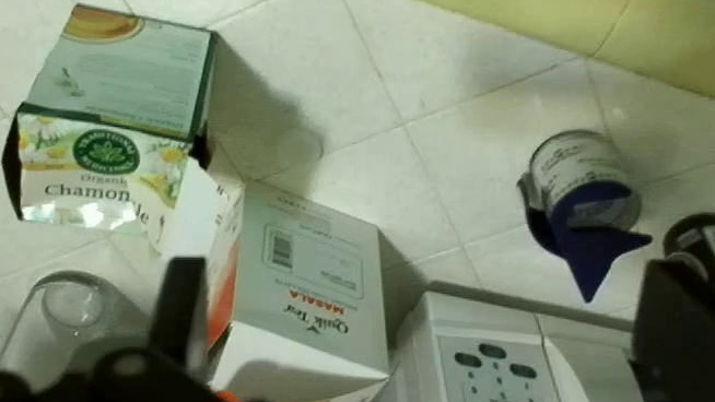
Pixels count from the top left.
Operator: Find the depth of the box located at (128, 78).
Robot: Around 38.2 centimetres.
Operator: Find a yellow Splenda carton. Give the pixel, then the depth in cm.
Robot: No yellow Splenda carton in view, so I can't say.
Operator: How far does the camera sit from pixel (604, 389)?
Robot: 51.7 centimetres, roughly.
